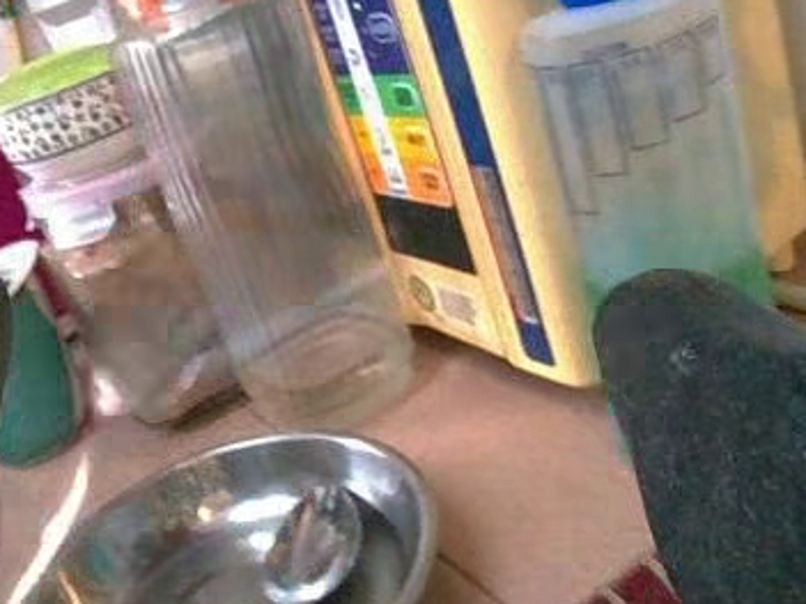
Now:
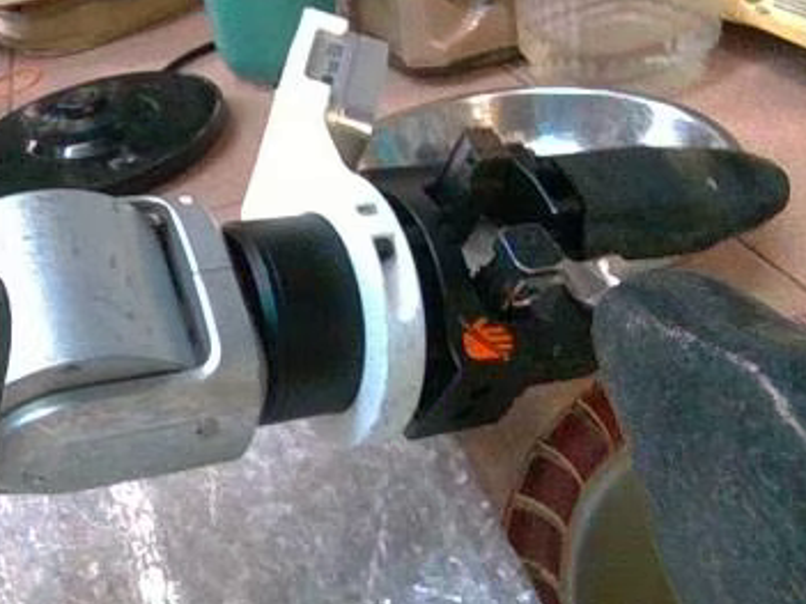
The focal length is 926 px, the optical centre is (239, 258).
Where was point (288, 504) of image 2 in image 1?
out of view
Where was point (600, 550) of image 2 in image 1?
out of view
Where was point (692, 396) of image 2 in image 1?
on the gripper
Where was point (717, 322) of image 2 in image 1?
on the gripper
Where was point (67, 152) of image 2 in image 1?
out of view
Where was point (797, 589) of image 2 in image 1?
on the gripper
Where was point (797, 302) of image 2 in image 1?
out of view
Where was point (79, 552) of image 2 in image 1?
out of view
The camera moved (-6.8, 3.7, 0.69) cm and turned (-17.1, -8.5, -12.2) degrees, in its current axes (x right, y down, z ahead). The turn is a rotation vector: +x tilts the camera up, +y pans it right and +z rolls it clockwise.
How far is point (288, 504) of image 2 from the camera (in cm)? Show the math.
Match in image 1: out of view, so can't triangulate
Depth by eye ≈ 25.8 cm
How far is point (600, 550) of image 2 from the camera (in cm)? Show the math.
Match in image 1: out of view, so can't triangulate
Depth by eye ≈ 27.3 cm
